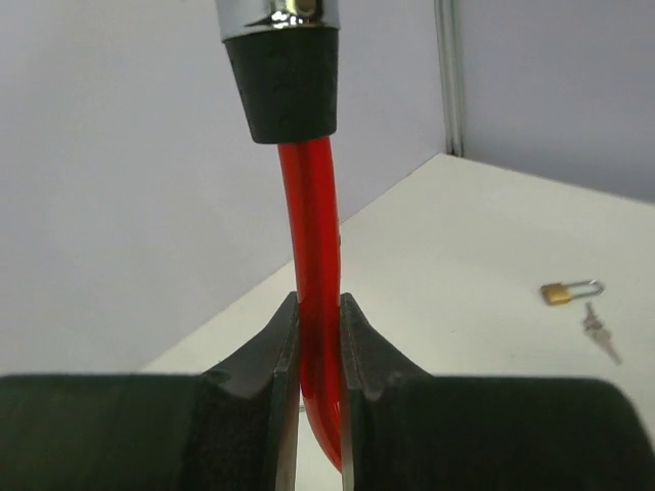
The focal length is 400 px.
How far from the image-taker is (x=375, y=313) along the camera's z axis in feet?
1.95

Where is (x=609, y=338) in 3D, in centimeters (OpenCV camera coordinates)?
(33.1, 10.3, 46.6)

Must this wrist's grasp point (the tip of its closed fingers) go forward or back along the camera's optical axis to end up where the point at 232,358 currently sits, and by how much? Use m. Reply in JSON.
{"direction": "back", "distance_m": 0.061}

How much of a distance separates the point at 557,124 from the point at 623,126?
0.10 meters

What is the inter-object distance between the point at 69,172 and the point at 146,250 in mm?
141

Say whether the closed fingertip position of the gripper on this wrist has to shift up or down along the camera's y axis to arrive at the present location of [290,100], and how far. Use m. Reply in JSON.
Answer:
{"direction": "up", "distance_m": 0.048}

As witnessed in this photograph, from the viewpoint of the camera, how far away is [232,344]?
622mm

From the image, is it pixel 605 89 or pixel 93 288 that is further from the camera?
pixel 605 89

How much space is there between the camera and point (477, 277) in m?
0.59

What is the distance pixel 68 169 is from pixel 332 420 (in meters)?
0.49

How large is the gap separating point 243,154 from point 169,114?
121 millimetres

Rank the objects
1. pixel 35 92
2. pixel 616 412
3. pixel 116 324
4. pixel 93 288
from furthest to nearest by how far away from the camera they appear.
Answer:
1. pixel 116 324
2. pixel 93 288
3. pixel 35 92
4. pixel 616 412

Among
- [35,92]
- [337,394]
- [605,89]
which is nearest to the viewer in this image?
[337,394]

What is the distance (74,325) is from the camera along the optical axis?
0.54 m

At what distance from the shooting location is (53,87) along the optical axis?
0.43 metres

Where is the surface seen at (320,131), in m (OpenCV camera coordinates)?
(-0.002, -0.025, 0.083)

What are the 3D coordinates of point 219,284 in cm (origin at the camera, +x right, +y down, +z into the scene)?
(-18.4, 5.6, 66.2)

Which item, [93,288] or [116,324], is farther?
[116,324]

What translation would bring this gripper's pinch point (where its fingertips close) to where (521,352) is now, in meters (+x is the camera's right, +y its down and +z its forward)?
(0.238, 0.105, 0.335)

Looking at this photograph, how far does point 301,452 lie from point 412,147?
0.62 meters

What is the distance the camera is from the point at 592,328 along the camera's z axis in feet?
1.57

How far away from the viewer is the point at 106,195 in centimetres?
50.4

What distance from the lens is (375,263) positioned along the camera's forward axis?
0.68 metres

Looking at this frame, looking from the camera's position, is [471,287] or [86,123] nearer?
[86,123]

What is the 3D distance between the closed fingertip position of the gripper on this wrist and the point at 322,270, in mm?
51

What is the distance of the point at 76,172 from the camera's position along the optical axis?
47.3cm

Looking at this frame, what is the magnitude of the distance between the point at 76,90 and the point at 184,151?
141mm
